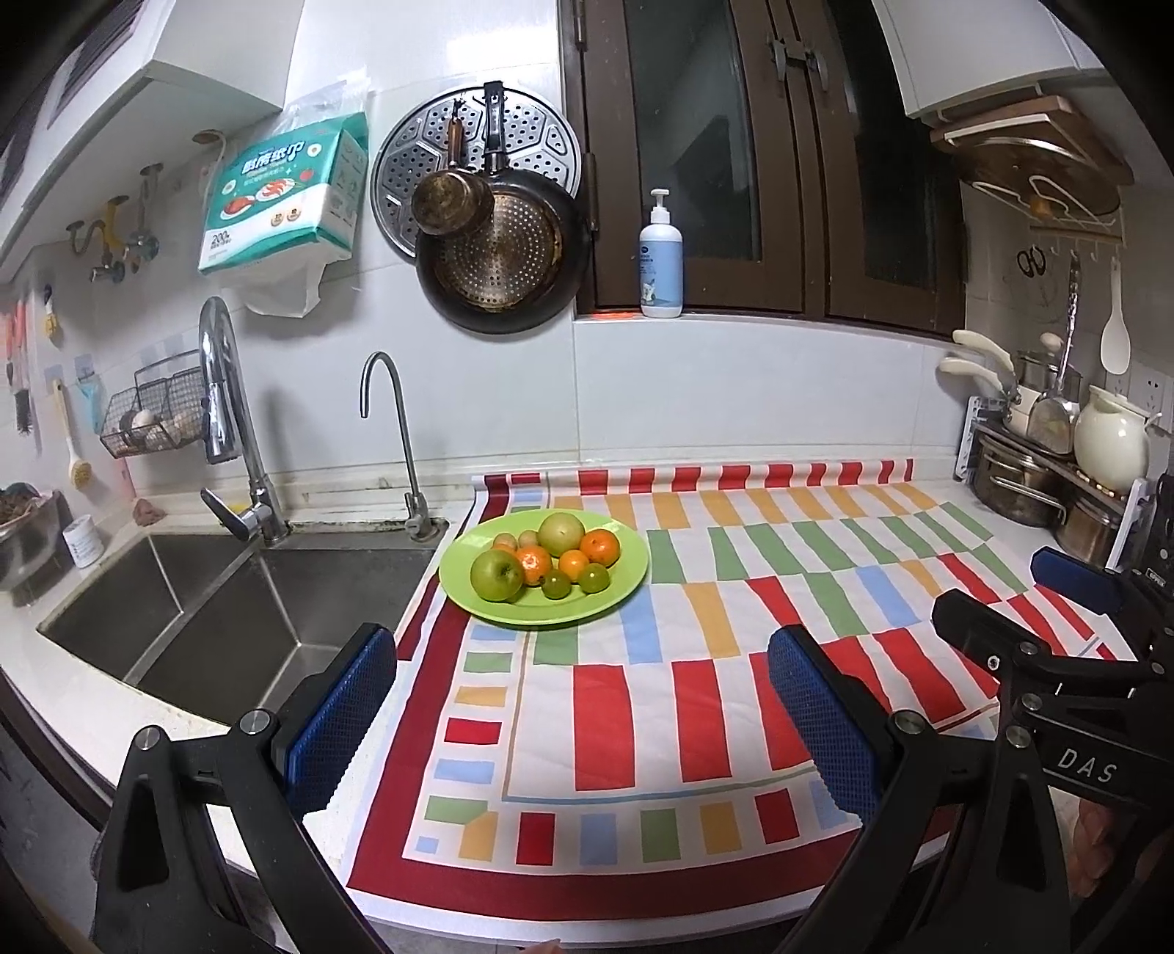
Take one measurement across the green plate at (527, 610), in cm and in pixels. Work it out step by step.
Real size ≈ 21.8 cm
Edges: (440, 577), (649, 557)
Size in the image = sqrt((649 - 440)^2 + (577 - 557)^2) = 210 px
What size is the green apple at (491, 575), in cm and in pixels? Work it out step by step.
Real size ≈ 5.0 cm
Edges: (469, 575), (523, 575)
Size in the image = 523 - 469 = 54 px
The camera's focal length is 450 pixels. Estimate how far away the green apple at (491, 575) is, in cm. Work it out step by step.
Depth = focal length * real size / size in the image = 450 * 5.0 / 54 = 41.7 cm
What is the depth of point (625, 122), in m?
0.500
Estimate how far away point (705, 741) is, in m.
0.276
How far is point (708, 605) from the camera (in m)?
0.417
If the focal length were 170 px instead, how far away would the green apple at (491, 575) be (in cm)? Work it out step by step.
Depth = focal length * real size / size in the image = 170 * 5.0 / 54 = 15.7 cm
